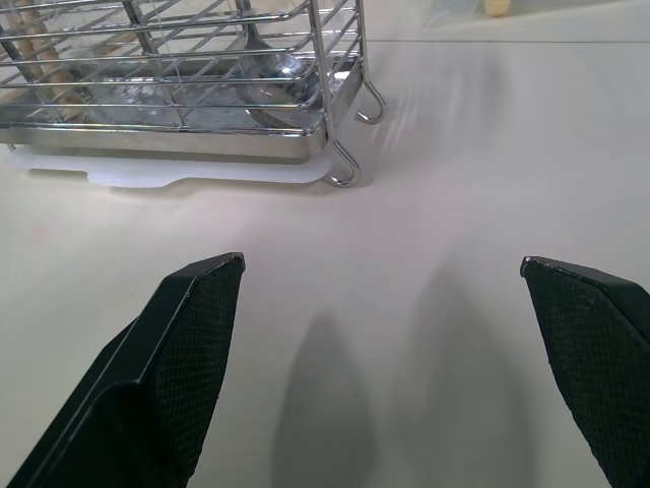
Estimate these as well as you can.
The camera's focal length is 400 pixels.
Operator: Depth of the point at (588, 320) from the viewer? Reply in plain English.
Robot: The depth is 0.074 m.
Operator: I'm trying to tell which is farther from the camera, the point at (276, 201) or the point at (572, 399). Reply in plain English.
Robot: That would be the point at (276, 201).
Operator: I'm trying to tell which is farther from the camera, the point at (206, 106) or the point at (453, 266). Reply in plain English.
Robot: Farther: the point at (206, 106)
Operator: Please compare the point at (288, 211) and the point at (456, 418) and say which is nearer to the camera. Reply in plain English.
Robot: The point at (456, 418) is in front.
